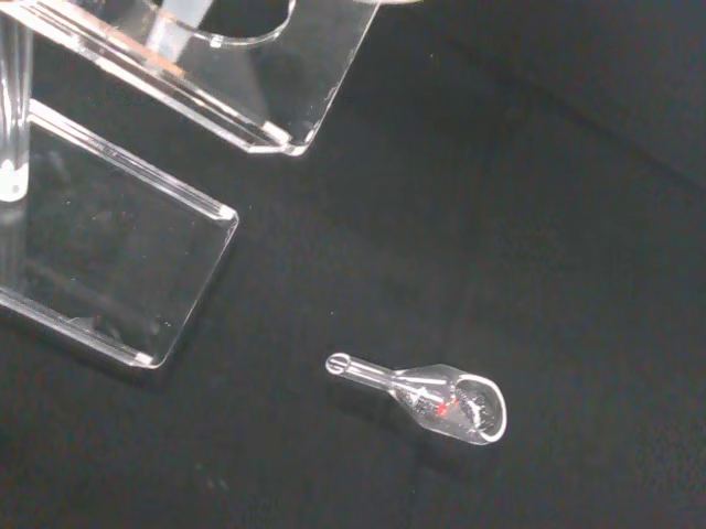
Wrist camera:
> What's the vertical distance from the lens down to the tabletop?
12.7 inches
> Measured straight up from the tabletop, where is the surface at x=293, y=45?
7.3 inches
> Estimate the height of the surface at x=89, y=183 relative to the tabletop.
0.0 inches
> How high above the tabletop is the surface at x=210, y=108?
7.2 inches
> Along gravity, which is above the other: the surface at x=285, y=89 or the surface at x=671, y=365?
the surface at x=285, y=89
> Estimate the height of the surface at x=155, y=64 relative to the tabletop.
7.3 inches
